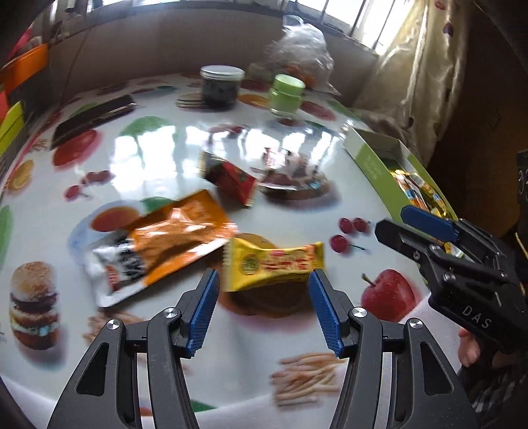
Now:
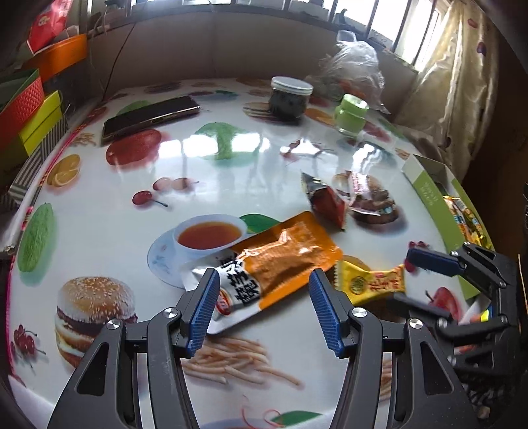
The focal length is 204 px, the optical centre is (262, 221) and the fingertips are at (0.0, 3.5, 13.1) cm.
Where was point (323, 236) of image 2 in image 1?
[219, 213]
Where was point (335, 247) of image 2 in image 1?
[230, 223]
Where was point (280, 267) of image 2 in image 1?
[166, 244]
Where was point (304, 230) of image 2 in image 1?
[198, 208]
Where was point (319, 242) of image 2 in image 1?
[213, 220]
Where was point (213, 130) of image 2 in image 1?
[141, 124]
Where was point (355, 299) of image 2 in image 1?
[245, 279]
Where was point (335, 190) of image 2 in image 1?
[247, 167]
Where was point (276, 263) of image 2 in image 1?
[162, 241]
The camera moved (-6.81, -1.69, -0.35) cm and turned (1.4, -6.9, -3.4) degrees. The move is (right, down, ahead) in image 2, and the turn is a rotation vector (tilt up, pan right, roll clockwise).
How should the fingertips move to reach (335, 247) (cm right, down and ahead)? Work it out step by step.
Same point in image 1: (230, 223)
Lens distortion: small
With the camera's turn undone = (230, 223) rotated by (-1.4, 6.9, 3.4) degrees = (255, 227)
Parallax in x = 255 - 335 = -80 px
Pixels from centre = 255 - 262 = -7 px
Depth = (focal length * move right - pixels from centre * move ahead) / parallax = (204 * (-6.81) - (-7) * (-0.35)) / (-80) = (-1389.24 - 2.45) / (-80) = -1391.69 / (-80) = 17.4 cm
Right of the camera: about 6.6 cm
Down from the camera: about 2.3 cm
Offset = (right, down, depth) - fingertips = (6.6, 2.3, 17.4) - (0.0, 3.5, 13.1) = (6.6, -1.2, 4.3) cm
Is that point where the fingertips would close? no
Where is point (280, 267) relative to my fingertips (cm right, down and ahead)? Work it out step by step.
Same point in image 1: (166, 244)
Lens distortion: too large to triangulate
Depth: about 14.6 cm
Right of the camera = (x - centre x) * depth / focal length = (280 - 262) * 14.6 / 204 = 1.3 cm
Down from the camera = (y - centre y) * depth / focal length = (267 - 221) * 14.6 / 204 = 3.3 cm
Offset = (right, down, depth) - fingertips = (1.3, 3.3, 14.6) - (0.0, 3.5, 13.1) = (1.3, -0.2, 1.5) cm
Is that point where the fingertips would close? no
